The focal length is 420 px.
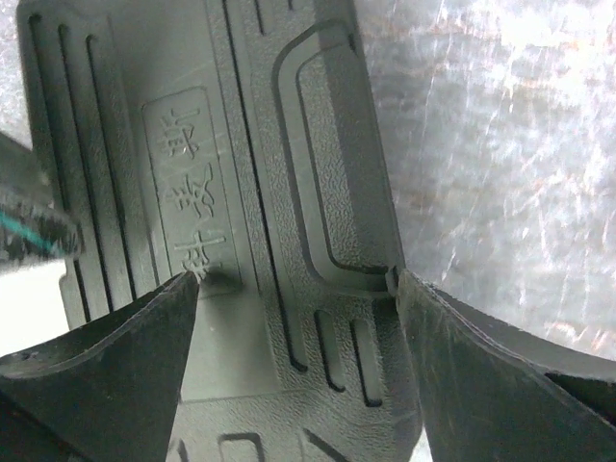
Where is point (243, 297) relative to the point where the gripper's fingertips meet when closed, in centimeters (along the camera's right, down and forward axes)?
(-2.0, 0.7, 0.6)

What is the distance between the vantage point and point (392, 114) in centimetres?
20.3

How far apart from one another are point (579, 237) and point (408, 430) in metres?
0.118

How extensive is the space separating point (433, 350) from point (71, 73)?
0.181m

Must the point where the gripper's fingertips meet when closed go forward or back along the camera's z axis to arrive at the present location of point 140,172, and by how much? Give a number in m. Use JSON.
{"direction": "forward", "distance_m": 0.019}

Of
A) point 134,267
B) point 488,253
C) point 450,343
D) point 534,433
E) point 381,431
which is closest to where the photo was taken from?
point 534,433

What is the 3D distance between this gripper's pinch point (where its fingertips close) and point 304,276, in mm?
3

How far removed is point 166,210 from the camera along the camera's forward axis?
0.541ft

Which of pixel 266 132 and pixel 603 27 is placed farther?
pixel 603 27

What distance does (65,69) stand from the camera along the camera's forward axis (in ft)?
0.582

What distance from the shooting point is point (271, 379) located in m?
0.152

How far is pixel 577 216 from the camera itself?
0.615 feet

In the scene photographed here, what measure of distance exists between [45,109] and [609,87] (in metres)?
0.248

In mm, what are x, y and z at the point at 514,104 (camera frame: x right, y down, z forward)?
(94, -58, 191)

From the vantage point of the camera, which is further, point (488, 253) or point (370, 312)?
point (488, 253)

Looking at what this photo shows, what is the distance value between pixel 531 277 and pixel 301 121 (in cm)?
13.0

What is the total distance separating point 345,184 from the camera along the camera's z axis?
144 millimetres

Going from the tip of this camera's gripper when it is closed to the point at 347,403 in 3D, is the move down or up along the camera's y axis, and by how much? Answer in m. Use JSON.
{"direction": "down", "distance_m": 0.042}

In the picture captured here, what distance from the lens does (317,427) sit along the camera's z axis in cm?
14.7

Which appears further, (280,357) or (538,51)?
(538,51)

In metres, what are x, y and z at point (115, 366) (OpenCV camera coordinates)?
(-0.039, 0.028, 0.083)

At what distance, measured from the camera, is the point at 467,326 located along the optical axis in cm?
9.4

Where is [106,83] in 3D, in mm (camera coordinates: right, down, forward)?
(-85, -62, 173)

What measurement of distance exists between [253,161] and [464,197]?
0.104 m

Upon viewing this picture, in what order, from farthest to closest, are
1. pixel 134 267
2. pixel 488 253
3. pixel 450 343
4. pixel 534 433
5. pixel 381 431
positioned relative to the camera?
pixel 488 253, pixel 134 267, pixel 381 431, pixel 450 343, pixel 534 433

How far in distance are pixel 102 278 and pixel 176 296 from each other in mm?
68

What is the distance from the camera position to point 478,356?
0.083m
